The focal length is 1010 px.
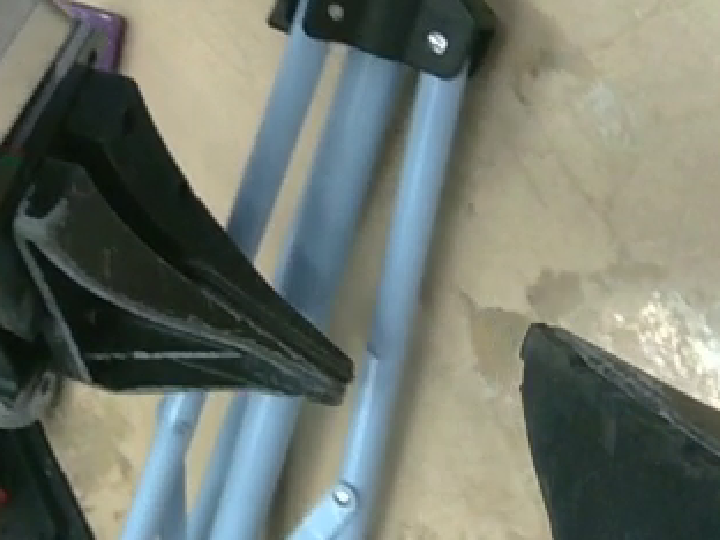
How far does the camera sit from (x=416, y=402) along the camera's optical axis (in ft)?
1.16

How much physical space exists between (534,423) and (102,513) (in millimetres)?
427

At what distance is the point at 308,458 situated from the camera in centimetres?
39.7

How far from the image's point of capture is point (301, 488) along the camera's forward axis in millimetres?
400

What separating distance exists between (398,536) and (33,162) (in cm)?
19.5

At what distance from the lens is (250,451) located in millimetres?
372

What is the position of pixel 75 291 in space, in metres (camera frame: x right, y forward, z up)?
(-0.078, 0.268, -0.006)

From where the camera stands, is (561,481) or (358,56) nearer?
(561,481)

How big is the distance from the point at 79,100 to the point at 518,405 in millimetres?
164

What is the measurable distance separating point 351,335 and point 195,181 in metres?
0.13

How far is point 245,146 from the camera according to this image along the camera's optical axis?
0.43 meters

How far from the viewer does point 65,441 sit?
0.56 m

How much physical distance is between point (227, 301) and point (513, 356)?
94 mm

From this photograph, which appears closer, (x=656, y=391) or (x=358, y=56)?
(x=656, y=391)

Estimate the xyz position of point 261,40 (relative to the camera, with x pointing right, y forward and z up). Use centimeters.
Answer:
(-4.2, 41.7, 9.7)

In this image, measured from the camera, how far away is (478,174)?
0.33m

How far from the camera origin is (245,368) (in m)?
0.30

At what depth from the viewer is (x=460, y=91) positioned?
0.31 meters

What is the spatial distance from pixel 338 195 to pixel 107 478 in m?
0.27

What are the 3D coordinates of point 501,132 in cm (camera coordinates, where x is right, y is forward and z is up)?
(4.3, 32.3, 4.4)
